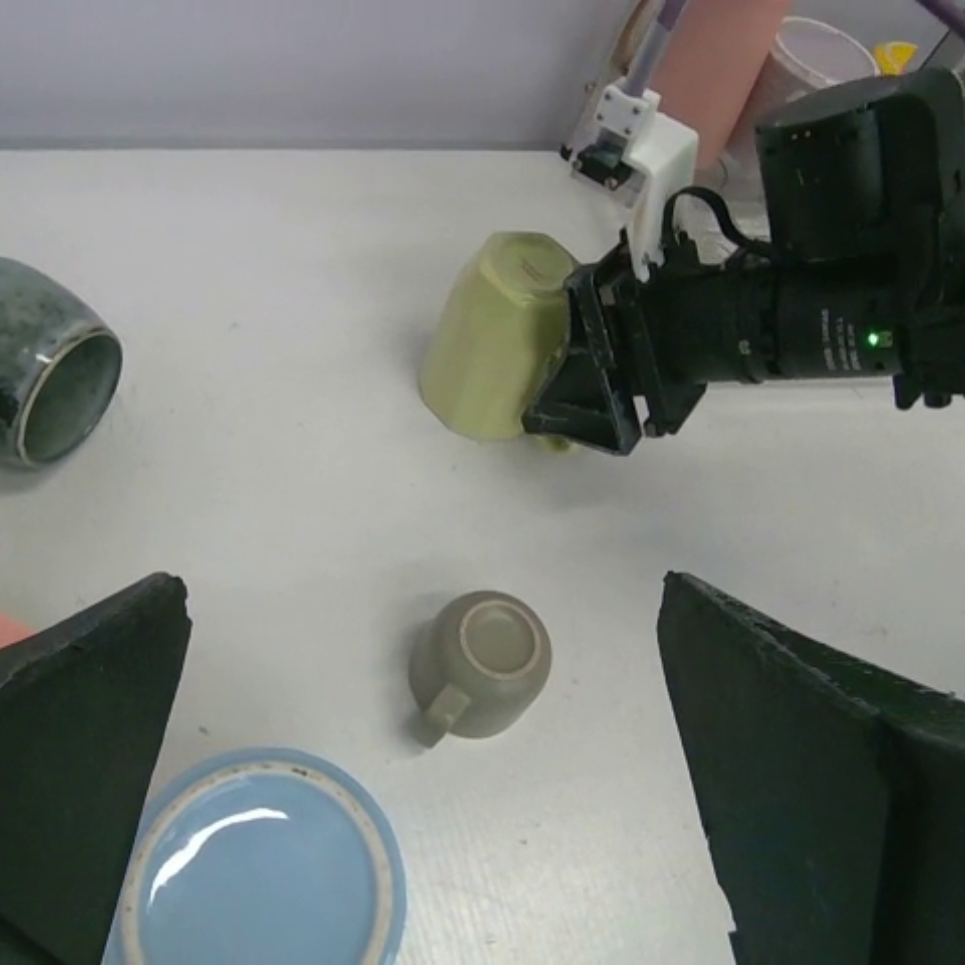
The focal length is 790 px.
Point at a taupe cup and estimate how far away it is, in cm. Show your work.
Position in the image: (479, 664)
Edge pixels: (409, 680), (550, 649)
Apparent size = sqrt((550 - 409)^2 + (680 - 649)^2) = 144 px
True size: about 7.3 cm
Depth = focal length * true size / apparent size = 790 * 7.3 / 144 = 40.0 cm
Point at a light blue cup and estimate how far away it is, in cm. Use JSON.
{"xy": [266, 859], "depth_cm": 27.3}
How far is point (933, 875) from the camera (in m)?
0.07
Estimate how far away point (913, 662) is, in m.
0.48
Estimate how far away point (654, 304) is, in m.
0.38
